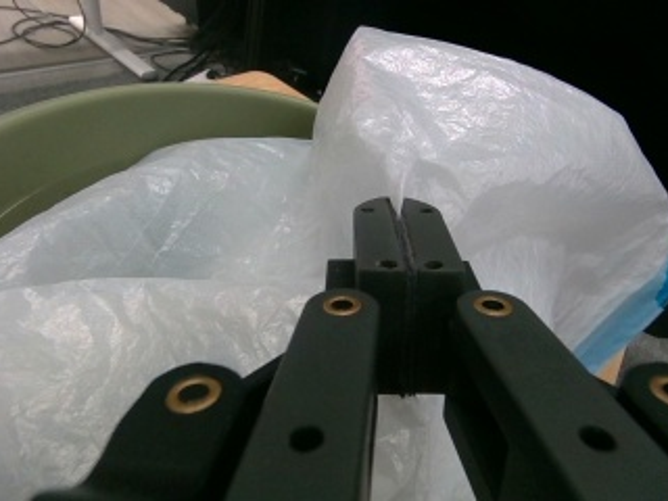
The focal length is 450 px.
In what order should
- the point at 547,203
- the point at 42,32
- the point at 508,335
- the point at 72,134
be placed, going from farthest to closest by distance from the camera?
1. the point at 42,32
2. the point at 72,134
3. the point at 547,203
4. the point at 508,335

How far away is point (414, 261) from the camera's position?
89mm

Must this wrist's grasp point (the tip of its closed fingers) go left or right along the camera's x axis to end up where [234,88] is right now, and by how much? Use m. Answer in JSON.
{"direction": "left", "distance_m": 0.061}

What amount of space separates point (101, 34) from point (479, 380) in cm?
221.6

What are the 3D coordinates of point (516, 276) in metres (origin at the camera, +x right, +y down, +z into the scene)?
(0.057, 0.008, 0.137)

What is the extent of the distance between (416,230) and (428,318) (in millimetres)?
22

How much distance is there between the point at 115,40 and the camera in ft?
6.113

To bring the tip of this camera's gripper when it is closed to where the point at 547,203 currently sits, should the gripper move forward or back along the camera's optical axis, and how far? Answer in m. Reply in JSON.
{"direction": "forward", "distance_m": 0.034}

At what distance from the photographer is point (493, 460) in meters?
0.067

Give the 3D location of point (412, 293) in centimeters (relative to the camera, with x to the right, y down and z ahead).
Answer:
(1.5, 0.8, 8.6)

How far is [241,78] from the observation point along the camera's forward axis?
2.128 ft

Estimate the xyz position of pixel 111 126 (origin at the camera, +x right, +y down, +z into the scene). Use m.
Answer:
(-0.098, -0.055, 0.207)

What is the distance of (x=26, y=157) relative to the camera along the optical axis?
0.181 meters

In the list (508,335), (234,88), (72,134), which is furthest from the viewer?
(234,88)

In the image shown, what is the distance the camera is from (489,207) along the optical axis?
134 mm

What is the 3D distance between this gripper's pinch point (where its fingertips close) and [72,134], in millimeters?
155

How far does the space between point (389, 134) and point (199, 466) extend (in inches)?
4.62

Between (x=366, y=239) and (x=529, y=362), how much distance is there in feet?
0.150

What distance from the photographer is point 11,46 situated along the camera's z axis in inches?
66.65

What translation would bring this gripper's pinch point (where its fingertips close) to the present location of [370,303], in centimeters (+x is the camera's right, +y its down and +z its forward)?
(-0.6, 1.4, -3.0)

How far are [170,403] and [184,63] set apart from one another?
80.88 inches

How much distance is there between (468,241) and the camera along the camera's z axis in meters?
0.131

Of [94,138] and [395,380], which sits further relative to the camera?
[94,138]

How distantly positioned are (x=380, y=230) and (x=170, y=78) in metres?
1.920

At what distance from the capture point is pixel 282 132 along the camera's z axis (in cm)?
24.0

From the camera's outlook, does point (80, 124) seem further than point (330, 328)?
Yes

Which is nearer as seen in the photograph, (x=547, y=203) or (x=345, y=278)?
(x=345, y=278)
